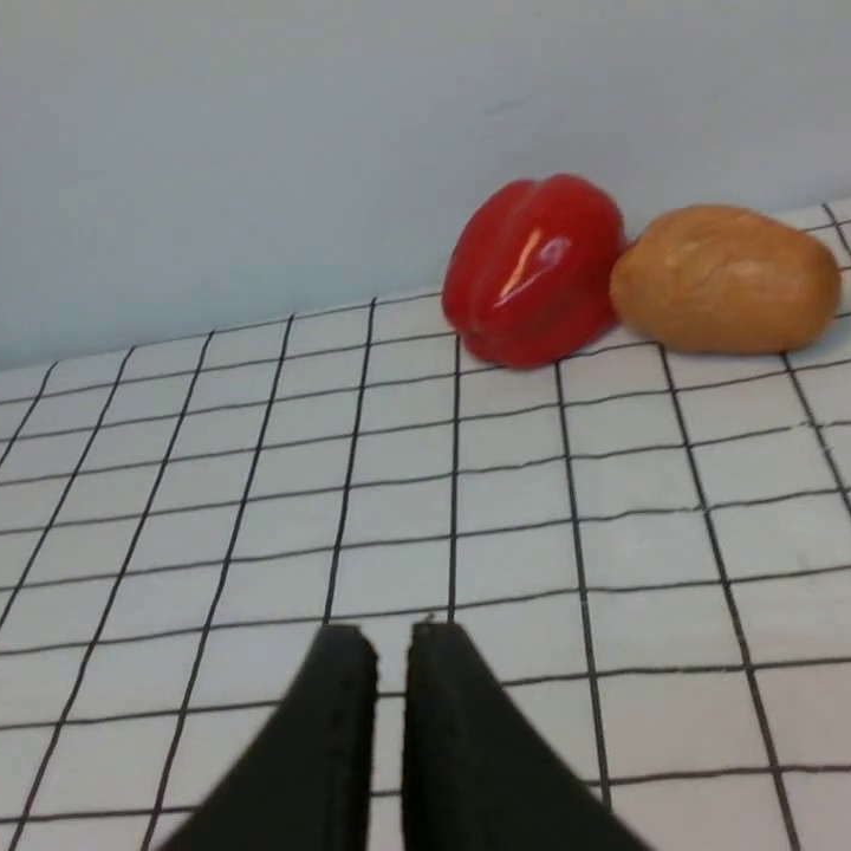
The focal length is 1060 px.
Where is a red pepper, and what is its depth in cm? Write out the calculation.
Pixel: (527, 305)
Endpoints: (521, 368), (545, 178)
Span in pixels = √((545 − 521)² + (368 − 178)²) = 192 px
Actual span ≈ 8.7 cm
Distance = focal length × actual span ÷ span in pixels = 1060 × 8.7 ÷ 192 = 48.0 cm
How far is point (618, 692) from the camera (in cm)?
32.5
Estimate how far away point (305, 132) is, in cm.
54.6
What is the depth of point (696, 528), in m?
0.37
